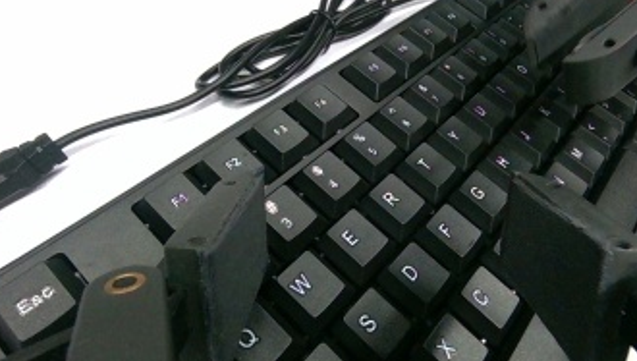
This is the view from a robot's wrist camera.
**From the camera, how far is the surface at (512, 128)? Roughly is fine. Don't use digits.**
one hundred fifty-three millimetres

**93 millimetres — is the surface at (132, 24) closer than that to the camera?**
nope

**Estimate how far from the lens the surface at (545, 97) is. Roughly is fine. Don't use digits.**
one hundred sixty-six millimetres

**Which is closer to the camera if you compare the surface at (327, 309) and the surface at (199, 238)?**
the surface at (199, 238)

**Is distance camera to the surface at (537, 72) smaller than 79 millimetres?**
nope

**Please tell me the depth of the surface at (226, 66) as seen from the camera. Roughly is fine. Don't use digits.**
one hundred seventy-four millimetres

